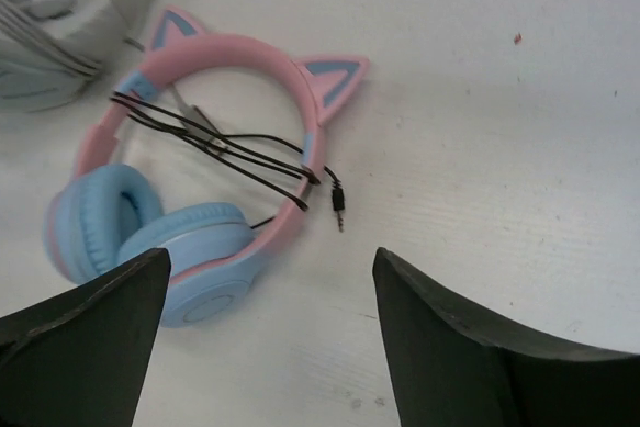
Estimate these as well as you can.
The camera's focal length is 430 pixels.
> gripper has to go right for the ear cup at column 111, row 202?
no
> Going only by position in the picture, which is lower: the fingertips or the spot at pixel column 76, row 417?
The spot at pixel column 76, row 417 is lower in the picture.
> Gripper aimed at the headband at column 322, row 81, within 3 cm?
no
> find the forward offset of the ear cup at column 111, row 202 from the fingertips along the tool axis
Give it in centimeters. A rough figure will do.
Roughly 9 cm ahead of the tips.
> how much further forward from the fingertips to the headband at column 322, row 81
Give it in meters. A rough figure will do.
0.16 m forward.
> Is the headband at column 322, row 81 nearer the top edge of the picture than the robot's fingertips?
Yes.
